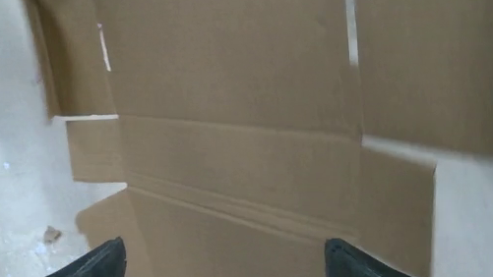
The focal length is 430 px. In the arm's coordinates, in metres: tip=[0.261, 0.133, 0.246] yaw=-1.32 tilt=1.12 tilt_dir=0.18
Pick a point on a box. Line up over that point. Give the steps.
Box: at (308, 31)
Going straight down, the gripper lands at: (201, 257)
Error right in the image ≈ 0.034 m
Error up in the image ≈ 0.083 m
Image right, in the arm's axes = (cos(yaw), sin(yaw)) = (cos(-1.32), sin(-1.32)) = (0.248, -0.969)
Image up, in the arm's axes = (-sin(yaw), cos(yaw)) = (0.969, 0.248)
Move = error right · image right + error up · image up = 0.034 · (0.248, -0.969) + 0.083 · (0.969, 0.248) = (0.089, -0.012) m
Target = tip + move = (0.261, 0.133) + (0.089, -0.012) = (0.350, 0.121) m
Distance to move = √(0.089² + (-0.012)²) = 0.090 m
Lined up before the move (within 0.02 m)? 0.090 ≥ 0.02, so no
